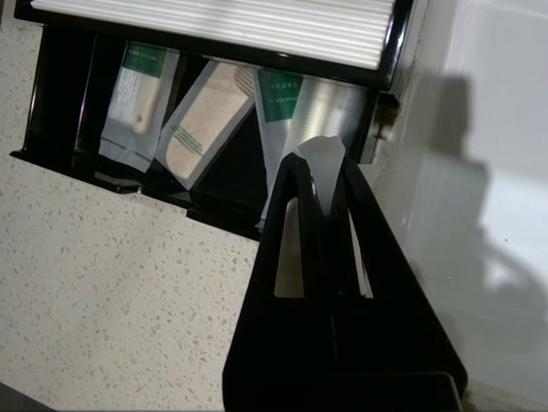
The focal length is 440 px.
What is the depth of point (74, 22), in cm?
22.7
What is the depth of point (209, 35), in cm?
20.5
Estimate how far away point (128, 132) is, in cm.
27.8
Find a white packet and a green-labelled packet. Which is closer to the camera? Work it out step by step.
White packet: at (214, 107), depth ≈ 26.3 cm
Green-labelled packet: at (280, 85), depth ≈ 23.0 cm
Comparison: 23.0 < 26.3
Answer: green-labelled packet
